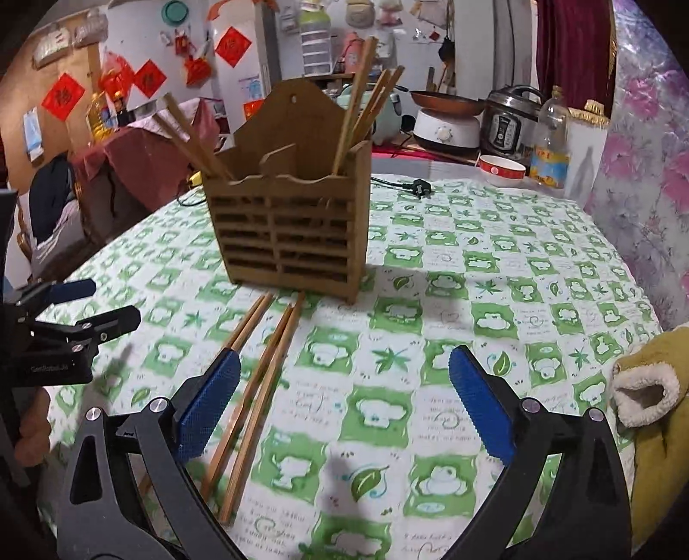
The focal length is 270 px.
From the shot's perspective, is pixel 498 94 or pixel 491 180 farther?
pixel 498 94

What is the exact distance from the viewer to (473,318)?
21.8cm

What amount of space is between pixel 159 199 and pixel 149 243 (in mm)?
1404

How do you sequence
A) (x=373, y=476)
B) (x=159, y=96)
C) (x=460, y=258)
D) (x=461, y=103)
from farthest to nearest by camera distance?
(x=159, y=96) > (x=461, y=103) > (x=460, y=258) > (x=373, y=476)

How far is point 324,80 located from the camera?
1.670m

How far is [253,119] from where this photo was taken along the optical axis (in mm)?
218

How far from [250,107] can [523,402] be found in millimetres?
2261

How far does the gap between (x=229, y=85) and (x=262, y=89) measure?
1.300 ft

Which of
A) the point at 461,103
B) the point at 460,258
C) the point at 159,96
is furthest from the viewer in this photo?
the point at 159,96

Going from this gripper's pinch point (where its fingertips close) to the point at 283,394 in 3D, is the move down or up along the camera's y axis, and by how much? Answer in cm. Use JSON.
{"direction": "down", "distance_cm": 4.8}

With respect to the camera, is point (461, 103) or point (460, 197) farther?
point (461, 103)

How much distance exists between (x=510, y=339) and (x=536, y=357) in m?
0.030

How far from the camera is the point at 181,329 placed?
0.219 metres

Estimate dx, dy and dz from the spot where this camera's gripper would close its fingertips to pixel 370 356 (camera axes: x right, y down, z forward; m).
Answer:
(0.019, 0.025, 0.067)

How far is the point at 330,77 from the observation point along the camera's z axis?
1608mm

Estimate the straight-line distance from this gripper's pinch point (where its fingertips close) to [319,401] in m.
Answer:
0.066

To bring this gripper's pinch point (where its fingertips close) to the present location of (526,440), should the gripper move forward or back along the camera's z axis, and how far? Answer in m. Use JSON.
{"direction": "back", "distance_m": 0.080}

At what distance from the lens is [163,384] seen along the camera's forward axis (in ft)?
0.557

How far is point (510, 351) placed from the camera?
7.26 inches

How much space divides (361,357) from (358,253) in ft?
0.285

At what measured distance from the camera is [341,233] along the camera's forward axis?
8.10 inches

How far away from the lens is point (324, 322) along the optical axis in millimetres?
228

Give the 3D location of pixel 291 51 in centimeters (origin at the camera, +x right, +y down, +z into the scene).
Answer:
(-49.8, -209.4, 177.8)

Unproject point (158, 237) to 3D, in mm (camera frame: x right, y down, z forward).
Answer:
(-327, -68, 378)

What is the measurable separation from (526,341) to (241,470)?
243 millimetres

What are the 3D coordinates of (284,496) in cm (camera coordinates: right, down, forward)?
(-3.6, 13.0, 11.4)

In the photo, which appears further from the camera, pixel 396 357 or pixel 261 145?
pixel 261 145
